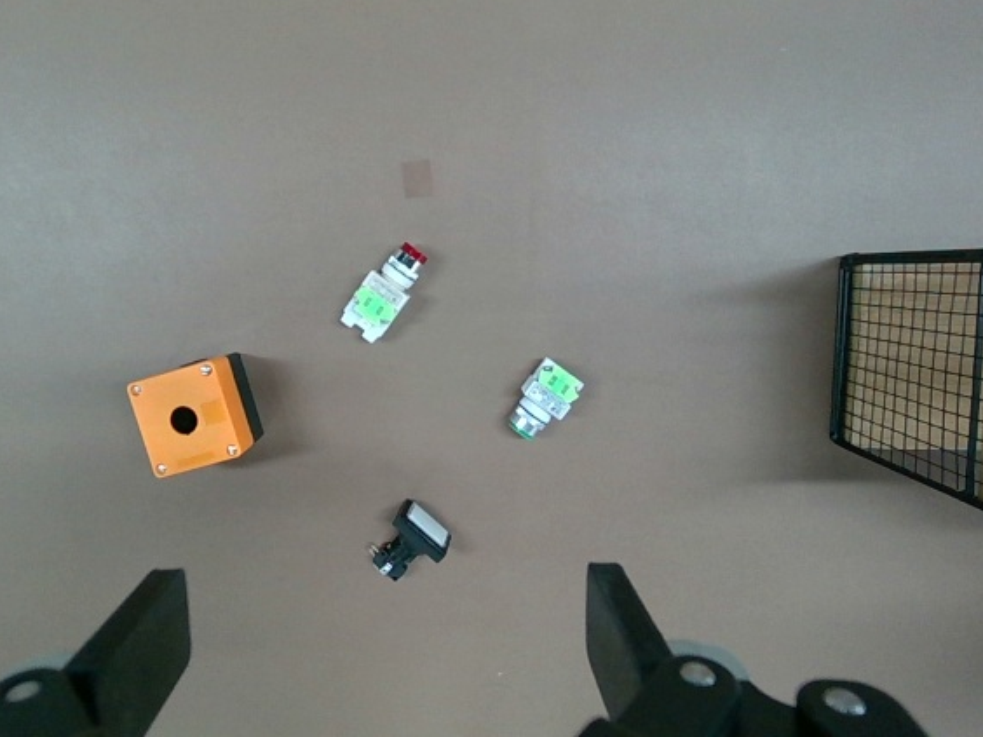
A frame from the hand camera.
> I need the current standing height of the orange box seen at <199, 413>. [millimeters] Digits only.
73
